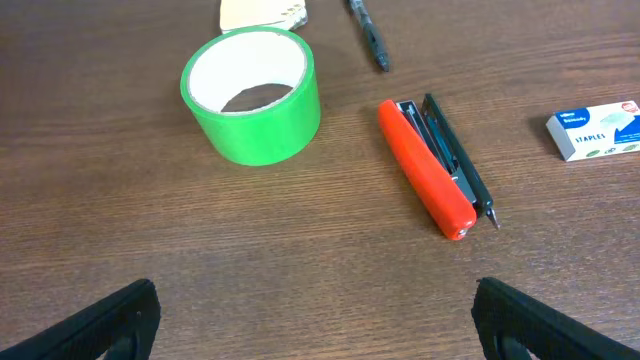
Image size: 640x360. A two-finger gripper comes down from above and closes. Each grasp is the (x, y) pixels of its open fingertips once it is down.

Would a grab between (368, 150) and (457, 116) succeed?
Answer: Yes

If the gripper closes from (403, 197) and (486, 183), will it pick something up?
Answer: Yes

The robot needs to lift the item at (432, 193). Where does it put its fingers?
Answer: [[386, 177], [475, 154]]

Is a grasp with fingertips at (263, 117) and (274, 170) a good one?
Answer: Yes

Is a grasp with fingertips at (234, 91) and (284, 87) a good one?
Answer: No

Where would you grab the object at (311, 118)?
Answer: [[175, 94], [247, 104]]

